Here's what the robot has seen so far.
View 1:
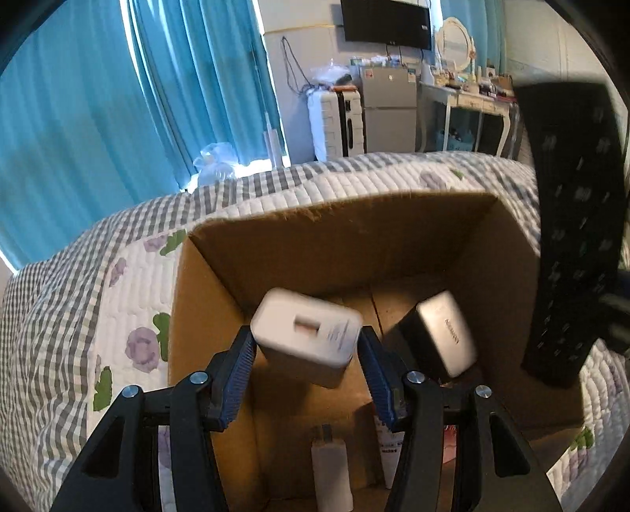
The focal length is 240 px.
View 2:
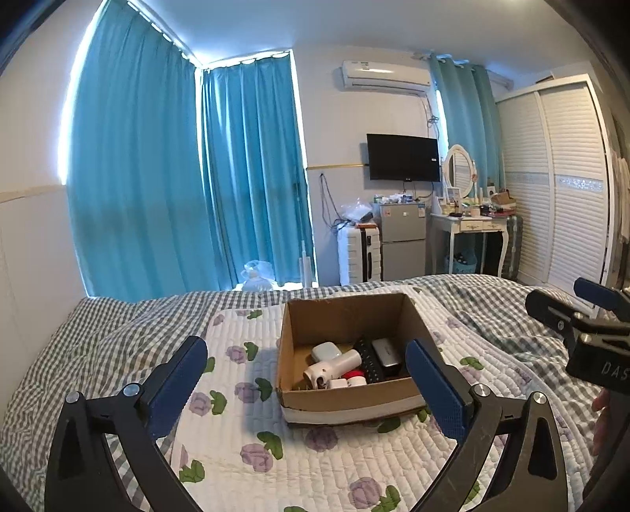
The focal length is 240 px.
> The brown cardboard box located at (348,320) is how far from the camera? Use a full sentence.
The distance between the lens and the brown cardboard box located at (348,320) is 43.5 centimetres.
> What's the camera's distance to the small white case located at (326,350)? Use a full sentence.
The distance between the lens and the small white case located at (326,350) is 41.3 centimetres.
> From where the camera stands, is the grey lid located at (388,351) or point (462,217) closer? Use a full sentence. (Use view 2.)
In the comparison between the grey lid located at (388,351) and point (462,217), the closer to the camera is the grey lid located at (388,351).
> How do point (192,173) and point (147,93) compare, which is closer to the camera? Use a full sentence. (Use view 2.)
From the camera's viewpoint, the closer of point (192,173) and point (147,93) is point (147,93).
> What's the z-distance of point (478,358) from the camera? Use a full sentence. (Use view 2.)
Judging by eye, point (478,358) is 33.7 centimetres from the camera.
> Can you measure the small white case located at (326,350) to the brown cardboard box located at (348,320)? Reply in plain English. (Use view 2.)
Straight-line distance, the small white case located at (326,350) to the brown cardboard box located at (348,320): 6.9 centimetres.
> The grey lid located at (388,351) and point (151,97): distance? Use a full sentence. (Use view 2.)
Measured in 3D, the distance from the grey lid located at (388,351) to point (151,97) is 178.0 centimetres.
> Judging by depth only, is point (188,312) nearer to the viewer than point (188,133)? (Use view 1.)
yes
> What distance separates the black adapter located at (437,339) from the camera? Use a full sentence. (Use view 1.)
The range from the camera to the black adapter located at (437,339) is 15.2 centimetres.
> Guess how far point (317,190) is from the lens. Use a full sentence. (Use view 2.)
The estimated depth of point (317,190) from the camera is 210.6 centimetres.
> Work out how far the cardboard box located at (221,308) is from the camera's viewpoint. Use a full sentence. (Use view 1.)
Relative to the camera, the cardboard box located at (221,308) sits at a depth of 15.5 centimetres.
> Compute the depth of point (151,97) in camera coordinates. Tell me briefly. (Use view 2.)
Looking through the camera, point (151,97) is about 101.0 centimetres away.
